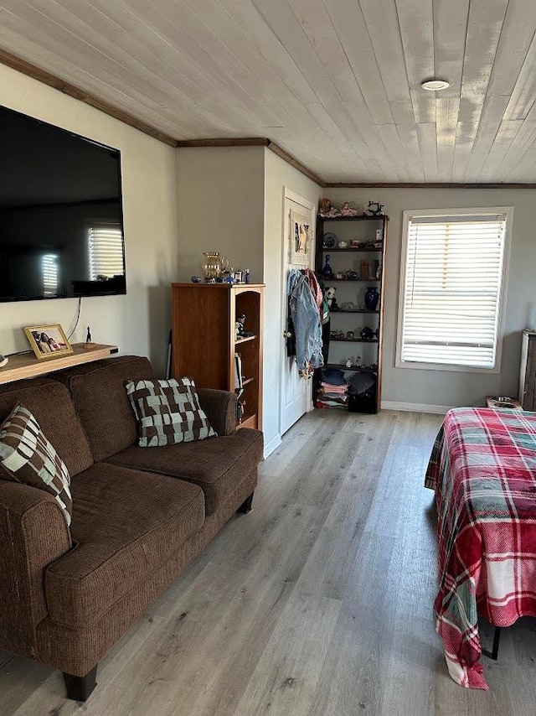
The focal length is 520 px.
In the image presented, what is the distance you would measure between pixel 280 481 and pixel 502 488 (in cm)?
183

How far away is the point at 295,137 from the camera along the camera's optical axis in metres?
3.61

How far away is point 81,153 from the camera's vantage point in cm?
274

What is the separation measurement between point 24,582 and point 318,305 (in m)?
3.69

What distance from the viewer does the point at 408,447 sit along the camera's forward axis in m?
4.53

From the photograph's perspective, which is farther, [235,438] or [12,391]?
[235,438]

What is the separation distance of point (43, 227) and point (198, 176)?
164cm

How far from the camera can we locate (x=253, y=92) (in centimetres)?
270

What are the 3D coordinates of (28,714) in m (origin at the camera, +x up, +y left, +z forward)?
(-1.20, 0.81, 1.76)

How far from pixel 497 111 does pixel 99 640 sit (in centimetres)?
323

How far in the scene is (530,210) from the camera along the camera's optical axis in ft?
16.8

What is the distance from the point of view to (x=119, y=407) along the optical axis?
113 inches

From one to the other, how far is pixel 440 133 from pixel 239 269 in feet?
5.42

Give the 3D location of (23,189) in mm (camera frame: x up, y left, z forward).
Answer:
(780, 1129, 2404)

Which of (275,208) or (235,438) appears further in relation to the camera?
(275,208)

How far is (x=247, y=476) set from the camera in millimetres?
2996

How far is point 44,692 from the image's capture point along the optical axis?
6.08ft

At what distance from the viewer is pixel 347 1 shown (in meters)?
1.76

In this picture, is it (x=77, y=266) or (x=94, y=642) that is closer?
(x=94, y=642)

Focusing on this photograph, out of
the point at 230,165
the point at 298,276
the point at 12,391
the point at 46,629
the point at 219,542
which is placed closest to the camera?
the point at 46,629

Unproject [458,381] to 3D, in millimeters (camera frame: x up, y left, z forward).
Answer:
(-255, -2034, 5551)

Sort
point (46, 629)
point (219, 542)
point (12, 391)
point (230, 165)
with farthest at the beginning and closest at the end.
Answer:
point (230, 165), point (219, 542), point (12, 391), point (46, 629)

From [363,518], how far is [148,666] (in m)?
1.61
